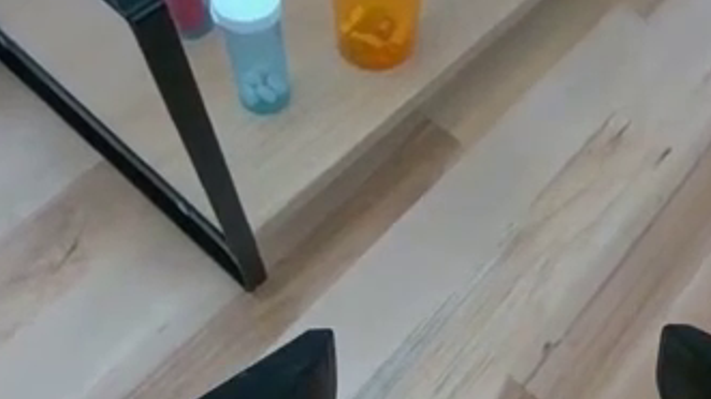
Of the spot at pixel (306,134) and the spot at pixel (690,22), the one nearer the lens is the spot at pixel (306,134).
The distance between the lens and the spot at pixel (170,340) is 32.2 cm.
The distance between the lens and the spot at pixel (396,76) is 33.9 cm.
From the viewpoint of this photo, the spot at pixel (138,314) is 32.8 cm away.
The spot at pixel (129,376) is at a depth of 31.4 cm.
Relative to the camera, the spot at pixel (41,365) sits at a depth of 31.6 cm.
